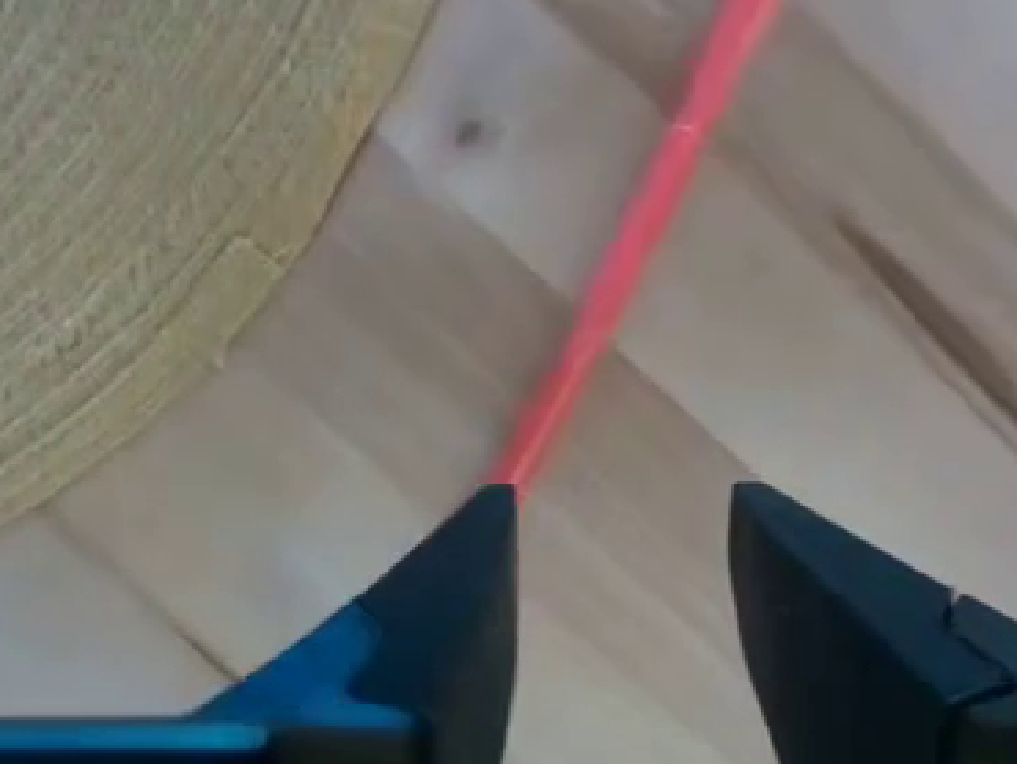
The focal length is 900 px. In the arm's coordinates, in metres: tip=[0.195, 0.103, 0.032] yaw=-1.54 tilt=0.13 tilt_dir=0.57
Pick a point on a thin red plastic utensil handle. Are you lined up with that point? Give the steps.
Thin red plastic utensil handle: at (597, 331)
Spot straight below the gripper: (640, 424)
Gap right in the image ≈ -0.008 m
Gap up in the image ≈ 0.016 m
Image right, in the arm's axes = (cos(yaw), sin(yaw)) = (cos(-1.54), sin(-1.54)) = (0.031, -1.000)
Image up, in the arm's axes = (-sin(yaw), cos(yaw)) = (1.000, 0.031)
Move = gap right * image right + gap up * image up = -0.008 * (0.031, -1.000) + 0.016 * (1.000, 0.031) = (0.016, 0.008) m
New position = tip + move = (0.195, 0.103) + (0.016, 0.008) = (0.211, 0.111) m
Distance to move = sqrt(0.016^2 + 0.008^2) = 0.018 m
Lined up (within 0.02 m)? 0.018 < 0.02, so yes
